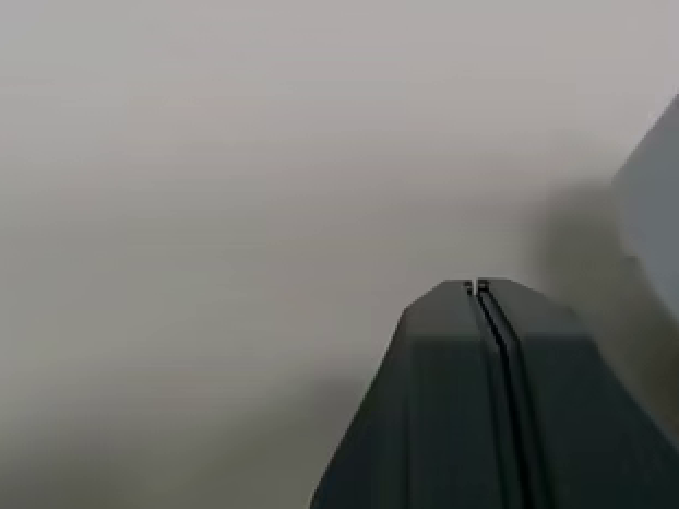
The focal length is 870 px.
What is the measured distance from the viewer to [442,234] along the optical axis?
0.169 m

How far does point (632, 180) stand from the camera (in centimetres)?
14.1

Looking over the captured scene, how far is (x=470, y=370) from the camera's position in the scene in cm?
7.4

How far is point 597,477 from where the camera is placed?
63 millimetres

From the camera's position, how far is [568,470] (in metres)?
0.064

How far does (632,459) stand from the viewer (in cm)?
6.4

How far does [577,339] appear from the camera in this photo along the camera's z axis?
0.249 ft

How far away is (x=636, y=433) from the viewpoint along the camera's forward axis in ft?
0.219

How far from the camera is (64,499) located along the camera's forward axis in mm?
111
